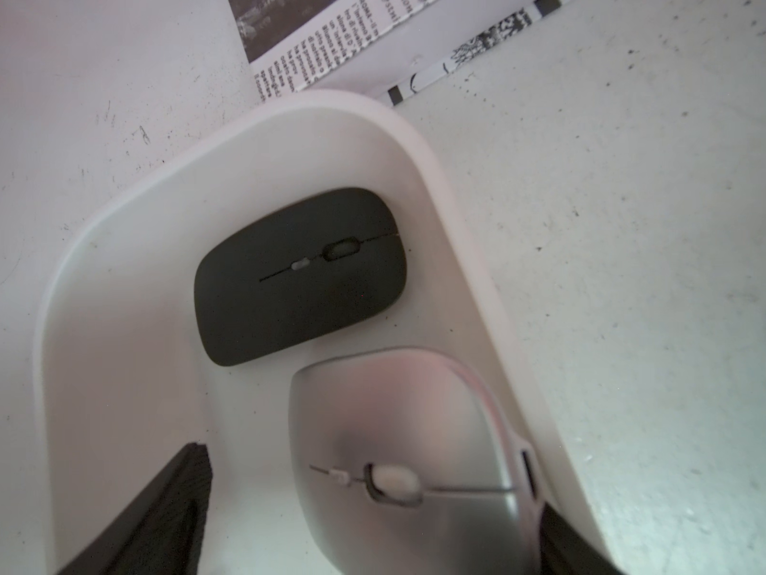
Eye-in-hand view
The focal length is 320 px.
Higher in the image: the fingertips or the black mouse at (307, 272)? In the image, the black mouse at (307, 272) appears higher than the fingertips.
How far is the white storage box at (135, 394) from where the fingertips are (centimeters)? I'd put it at 11 centimeters.
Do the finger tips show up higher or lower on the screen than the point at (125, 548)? The finger tips are higher in the frame.
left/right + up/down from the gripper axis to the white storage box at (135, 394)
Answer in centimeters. Move 10 centimeters left and 2 centimeters down.
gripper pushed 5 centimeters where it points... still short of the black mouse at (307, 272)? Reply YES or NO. YES
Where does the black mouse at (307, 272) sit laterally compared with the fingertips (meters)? From here, 0.02 meters left.
